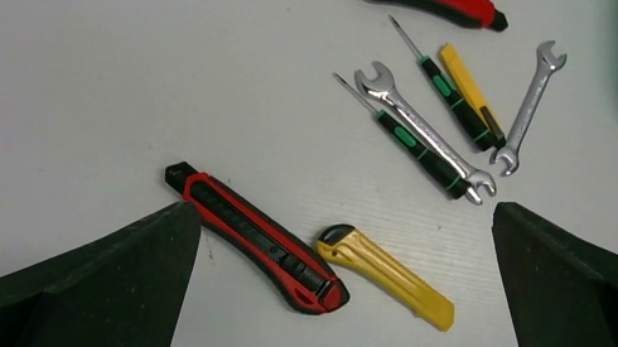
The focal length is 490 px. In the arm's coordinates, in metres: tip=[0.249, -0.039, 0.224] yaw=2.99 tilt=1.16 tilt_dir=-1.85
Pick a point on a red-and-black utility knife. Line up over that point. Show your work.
Red-and-black utility knife: pixel (305, 280)
Going straight down, the gripper lands at: (273, 255)
Error right in the image ≈ 0.023 m
Error up in the image ≈ -0.018 m
Image right, in the arm's axes = (cos(yaw), sin(yaw)) = (cos(2.99), sin(2.99)) = (-0.989, 0.151)
Image up, in the arm's axes = (-sin(yaw), cos(yaw)) = (-0.151, -0.989)
Move = error right × image right + error up × image up = 0.023 × (-0.989, 0.151) + (-0.018) × (-0.151, -0.989) = (-0.020, 0.021) m
Goal = tip + move = (0.249, -0.039) + (-0.020, 0.021) = (0.229, -0.018) m
Distance to move = √((-0.020)² + 0.021²) = 0.029 m
Already lined up (within 0.02 m)? 0.029 ≥ 0.02, so no
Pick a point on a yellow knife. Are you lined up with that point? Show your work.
Yellow knife: pixel (342, 245)
Going straight down, the gripper lands at: (273, 255)
Error right in the image ≈ 0.050 m
Error up in the image ≈ 0.008 m
Image right, in the arm's axes = (cos(yaw), sin(yaw)) = (cos(2.99), sin(2.99)) = (-0.989, 0.151)
Image up, in the arm's axes = (-sin(yaw), cos(yaw)) = (-0.151, -0.989)
Move = error right × image right + error up × image up = 0.050 × (-0.989, 0.151) + 0.008 × (-0.151, -0.989) = (-0.051, 0.000) m
Goal = tip + move = (0.249, -0.039) + (-0.051, 0.000) = (0.198, -0.039) m
Distance to move = √((-0.051)² + 0.000²) = 0.051 m
Lined up (within 0.02 m)? 0.051 ≥ 0.02, so no
